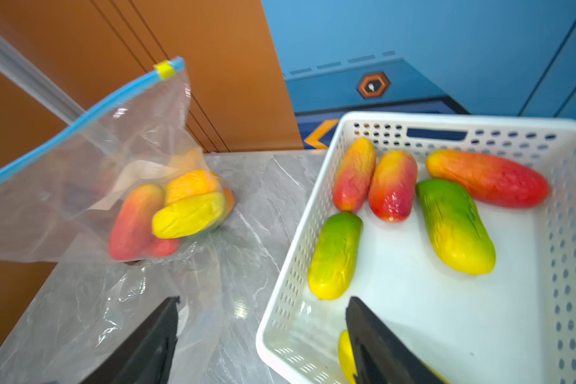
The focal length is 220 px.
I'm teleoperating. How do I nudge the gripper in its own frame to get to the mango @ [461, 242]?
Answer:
22.0 centimetres right, 7.5 centimetres down, 13.1 centimetres forward
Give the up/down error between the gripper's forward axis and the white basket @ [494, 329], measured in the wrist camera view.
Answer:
14.4 centimetres down
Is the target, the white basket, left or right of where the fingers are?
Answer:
right
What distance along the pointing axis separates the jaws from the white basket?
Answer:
8.3 centimetres
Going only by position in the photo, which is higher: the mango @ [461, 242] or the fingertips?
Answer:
the mango @ [461, 242]
